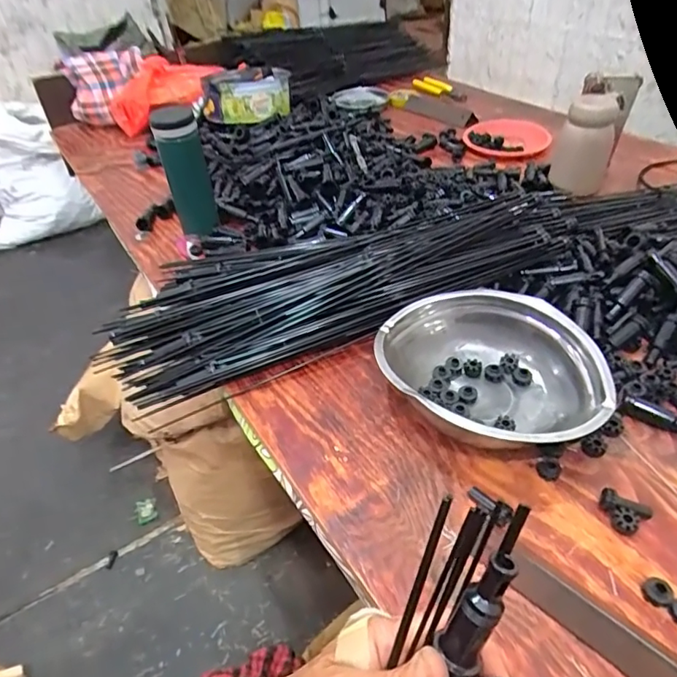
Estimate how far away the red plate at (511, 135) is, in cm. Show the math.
Edge pixels: (462, 138), (552, 138)
Real size ≈ 17.6 cm
Size in the image = 552 - 462 = 90 px
Focal length ≈ 510 px
Distance from the camera = focal length * real size / size in the image = 510 * 17.6 / 90 = 99.7 cm
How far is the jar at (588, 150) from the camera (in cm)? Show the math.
Edge pixels: (608, 92), (577, 196)
Real size ≈ 16.9 cm
Size in the image = sqrt((608 - 577)^2 + (196 - 92)^2) = 109 px
Distance from the camera = focal length * real size / size in the image = 510 * 16.9 / 109 = 79.1 cm
